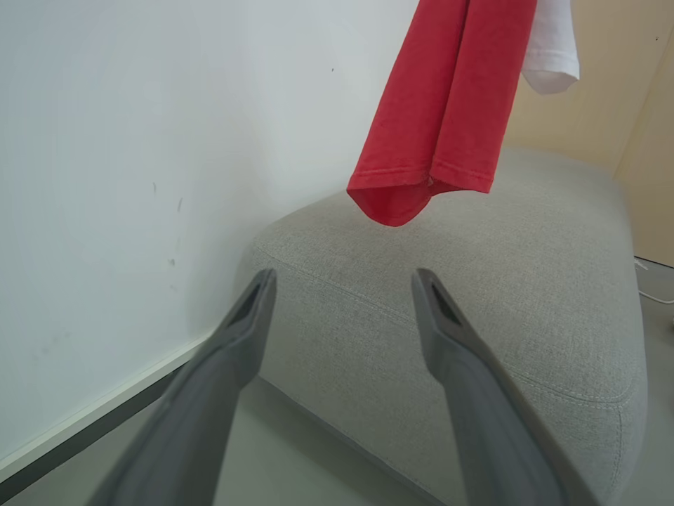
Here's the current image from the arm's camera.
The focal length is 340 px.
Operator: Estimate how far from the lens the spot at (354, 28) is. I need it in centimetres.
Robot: roughly 73.8cm
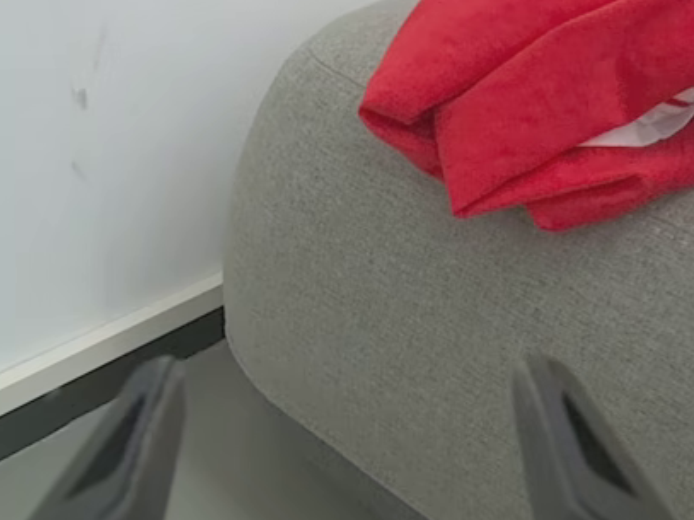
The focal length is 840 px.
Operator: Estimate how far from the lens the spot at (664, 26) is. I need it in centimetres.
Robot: roughly 32.2cm
